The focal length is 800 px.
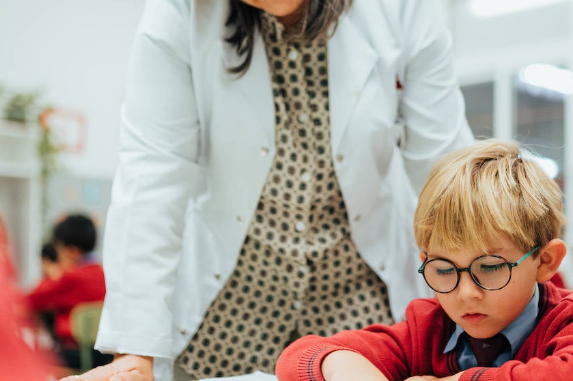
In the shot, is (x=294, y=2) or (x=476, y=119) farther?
(x=476, y=119)

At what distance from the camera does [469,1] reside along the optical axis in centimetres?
660

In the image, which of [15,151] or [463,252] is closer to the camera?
[463,252]

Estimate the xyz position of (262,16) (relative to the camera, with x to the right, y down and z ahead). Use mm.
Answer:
(-43, -313, 1428)

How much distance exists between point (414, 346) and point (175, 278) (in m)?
0.41

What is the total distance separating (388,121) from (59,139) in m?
5.83

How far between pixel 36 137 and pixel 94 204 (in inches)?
36.0

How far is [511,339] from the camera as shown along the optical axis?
1.10m

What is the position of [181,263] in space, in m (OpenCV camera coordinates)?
(-0.19, 0.13, 1.45)

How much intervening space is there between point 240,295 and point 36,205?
528cm

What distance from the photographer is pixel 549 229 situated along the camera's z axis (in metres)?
1.14

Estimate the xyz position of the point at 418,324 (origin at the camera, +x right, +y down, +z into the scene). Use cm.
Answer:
(20, 20, 120)

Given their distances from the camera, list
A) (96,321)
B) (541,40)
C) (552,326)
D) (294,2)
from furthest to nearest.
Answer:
(541,40) > (96,321) > (294,2) > (552,326)

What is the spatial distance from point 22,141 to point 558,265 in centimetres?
577

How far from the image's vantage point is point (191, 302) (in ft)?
4.68

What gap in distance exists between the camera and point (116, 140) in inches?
286

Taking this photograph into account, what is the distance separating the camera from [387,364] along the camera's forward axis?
116 cm

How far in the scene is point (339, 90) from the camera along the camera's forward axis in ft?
4.56

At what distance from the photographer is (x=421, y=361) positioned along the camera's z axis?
1.19 m

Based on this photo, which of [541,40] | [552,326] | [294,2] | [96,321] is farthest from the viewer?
[541,40]

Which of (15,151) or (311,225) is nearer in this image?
(311,225)

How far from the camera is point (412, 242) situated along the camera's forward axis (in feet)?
4.94

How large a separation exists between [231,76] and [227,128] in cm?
9
